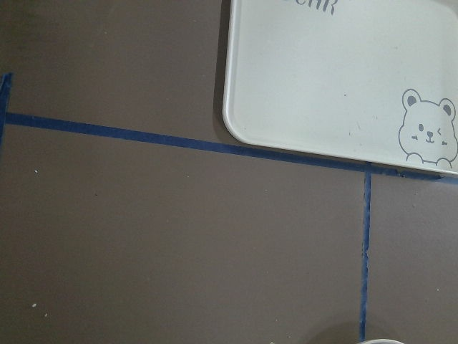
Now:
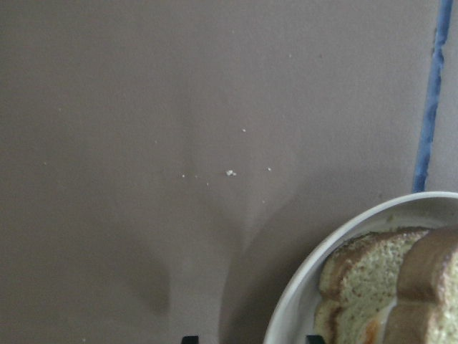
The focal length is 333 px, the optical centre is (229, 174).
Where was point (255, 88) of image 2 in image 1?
[280, 297]
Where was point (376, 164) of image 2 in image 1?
[340, 321]
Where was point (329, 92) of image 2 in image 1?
[314, 290]
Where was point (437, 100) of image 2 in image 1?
[367, 280]
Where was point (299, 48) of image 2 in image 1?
[298, 272]
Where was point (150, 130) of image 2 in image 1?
[235, 330]
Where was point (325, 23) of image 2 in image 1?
[309, 256]
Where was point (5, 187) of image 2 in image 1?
out of view
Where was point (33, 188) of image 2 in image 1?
out of view
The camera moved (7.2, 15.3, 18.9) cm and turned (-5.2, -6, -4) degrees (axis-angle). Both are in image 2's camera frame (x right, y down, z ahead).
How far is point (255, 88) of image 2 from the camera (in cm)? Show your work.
Match in image 1: (280, 297)
Lens distortion: small
Corrected for the turn = (280, 297) rotated by (5.2, 6, 4) degrees = (307, 270)
Disparity in y = 270 − 88 = 182 px
Pixels from centre = 270 − 174 = 96 px
Depth = (focal length × move down − pixels from centre × move ahead) ÷ disparity = (333 × 15.3 − 96 × 18.9) ÷ 182 = (5094.9 − 1814.4) ÷ 182 = 3280.5 ÷ 182 = 18.0 cm
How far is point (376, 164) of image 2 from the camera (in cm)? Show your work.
Match in image 1: (340, 321)
Lens distortion: small
Corrected for the turn = (340, 321) rotated by (5.2, 6, 4) degrees = (366, 300)
Disparity in y = 300 − 164 = 136 px
Pixels from centre = 300 − 174 = 126 px
Depth = (focal length × move down − pixels from centre × move ahead) ÷ disparity = (333 × 15.3 − 126 × 18.9) ÷ 136 = (5094.9 − 2381.4) ÷ 136 = 2713.5 ÷ 136 = 20.0 cm
